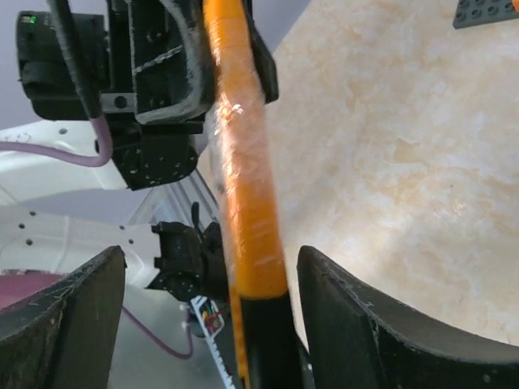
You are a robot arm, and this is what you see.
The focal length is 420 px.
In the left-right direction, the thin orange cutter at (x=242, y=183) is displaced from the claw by 1.0 centimetres to the right.
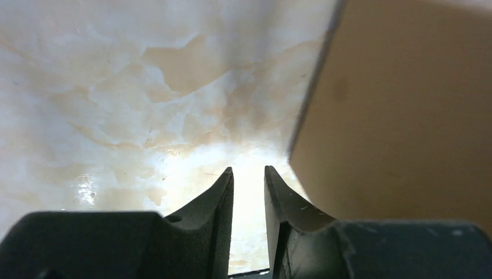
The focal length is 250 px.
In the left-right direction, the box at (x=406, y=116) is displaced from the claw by 6.1 centimetres to the right.
